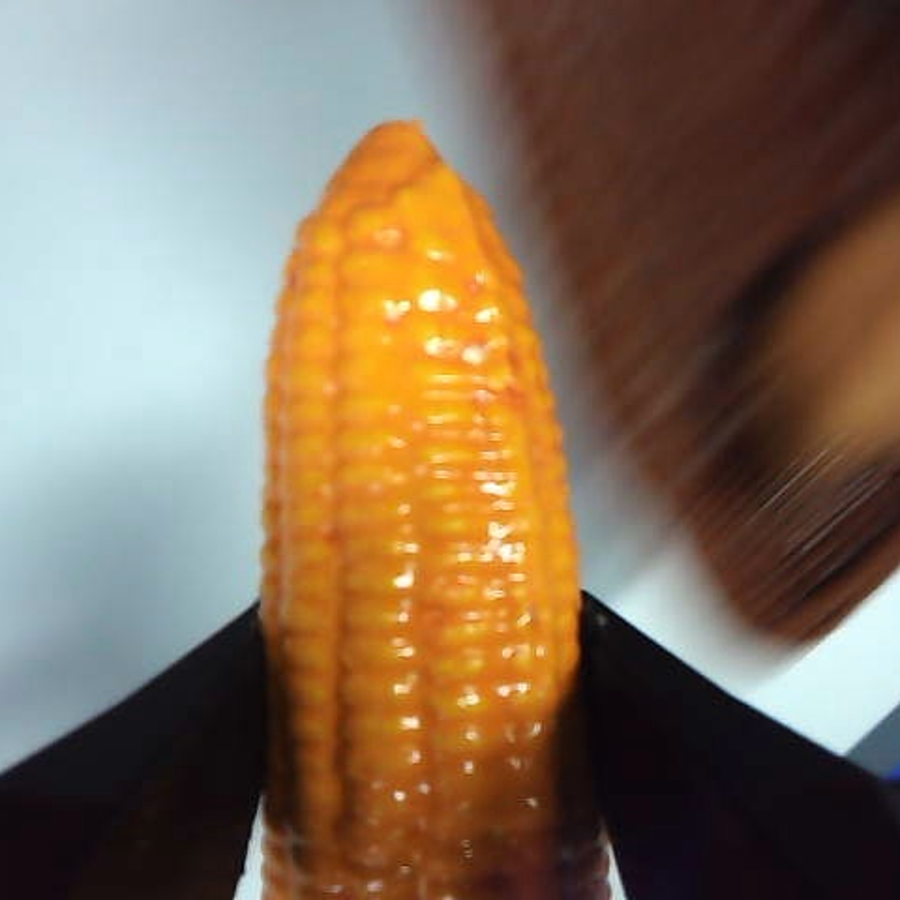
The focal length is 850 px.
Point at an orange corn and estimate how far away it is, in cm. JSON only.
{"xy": [415, 524], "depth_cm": 10.2}
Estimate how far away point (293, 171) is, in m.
0.376
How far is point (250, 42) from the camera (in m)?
0.386
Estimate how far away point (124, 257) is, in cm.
34.3
